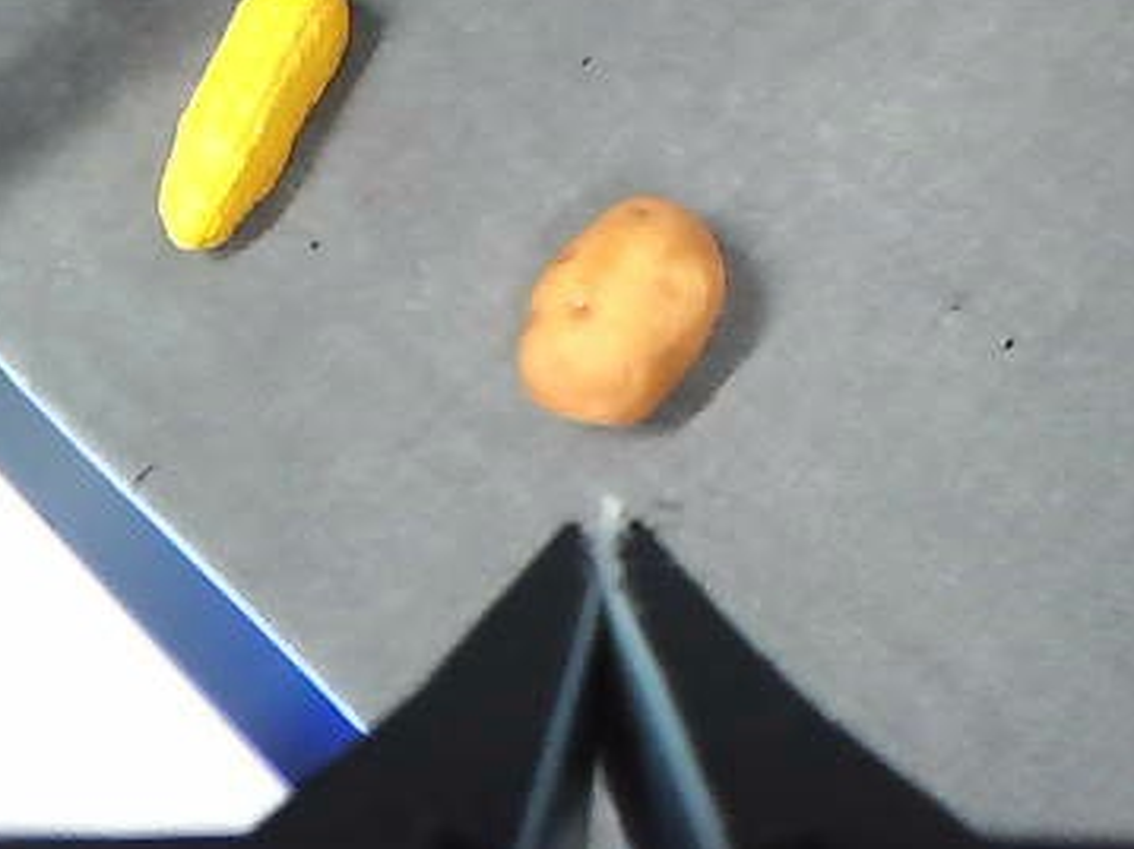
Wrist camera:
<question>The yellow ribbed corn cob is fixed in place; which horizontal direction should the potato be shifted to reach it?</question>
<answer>left</answer>
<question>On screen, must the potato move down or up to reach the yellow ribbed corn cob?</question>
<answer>up</answer>
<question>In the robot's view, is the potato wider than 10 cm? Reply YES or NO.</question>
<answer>NO</answer>
